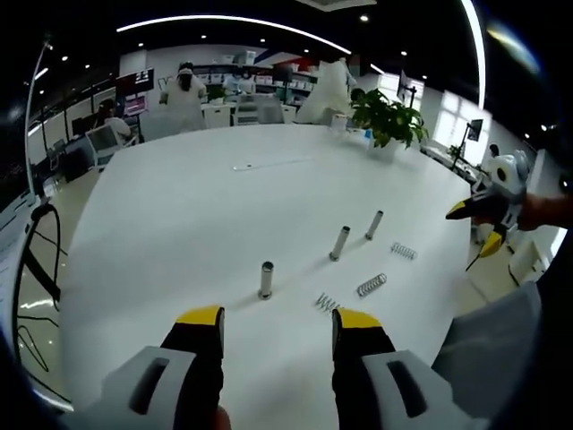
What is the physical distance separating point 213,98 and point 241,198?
3537mm

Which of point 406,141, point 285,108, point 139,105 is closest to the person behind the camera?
point 406,141

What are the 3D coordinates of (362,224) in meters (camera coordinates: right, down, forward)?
(0.160, 0.002, 0.354)

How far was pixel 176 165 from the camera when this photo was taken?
1.616 feet

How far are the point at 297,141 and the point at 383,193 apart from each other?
19.02 inches

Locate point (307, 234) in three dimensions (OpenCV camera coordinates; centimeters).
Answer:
(4.3, 1.9, 31.5)

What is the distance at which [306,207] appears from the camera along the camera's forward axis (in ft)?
1.237

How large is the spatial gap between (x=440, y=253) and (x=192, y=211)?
526mm

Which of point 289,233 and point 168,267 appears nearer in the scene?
point 168,267

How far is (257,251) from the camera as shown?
0.899 ft

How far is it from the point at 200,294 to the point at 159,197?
0.268m

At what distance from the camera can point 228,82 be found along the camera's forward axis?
3396 mm

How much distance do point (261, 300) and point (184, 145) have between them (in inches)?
27.74

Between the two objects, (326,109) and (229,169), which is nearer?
(229,169)

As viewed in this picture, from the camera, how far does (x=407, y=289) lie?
0.235 meters

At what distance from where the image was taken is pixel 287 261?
26.6 cm

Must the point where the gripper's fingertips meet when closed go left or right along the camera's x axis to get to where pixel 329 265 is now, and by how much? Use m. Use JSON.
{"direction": "right", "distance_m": 0.067}

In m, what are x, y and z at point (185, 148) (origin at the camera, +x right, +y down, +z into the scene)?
(-0.369, -0.288, 0.622)

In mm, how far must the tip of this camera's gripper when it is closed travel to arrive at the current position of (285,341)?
92

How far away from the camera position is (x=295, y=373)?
0.484 feet

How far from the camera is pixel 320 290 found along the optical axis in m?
0.232

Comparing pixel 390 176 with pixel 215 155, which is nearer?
pixel 215 155

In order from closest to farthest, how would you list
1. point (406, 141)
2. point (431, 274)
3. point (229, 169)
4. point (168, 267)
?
point (168, 267)
point (431, 274)
point (229, 169)
point (406, 141)

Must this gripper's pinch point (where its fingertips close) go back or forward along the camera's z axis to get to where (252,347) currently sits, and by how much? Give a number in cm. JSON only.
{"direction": "forward", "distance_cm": 5.1}

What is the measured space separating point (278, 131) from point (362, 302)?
945 millimetres

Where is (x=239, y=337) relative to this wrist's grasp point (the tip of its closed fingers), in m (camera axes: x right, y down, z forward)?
(-0.049, 0.064, 0.058)

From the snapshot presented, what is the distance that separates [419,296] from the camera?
0.739 feet
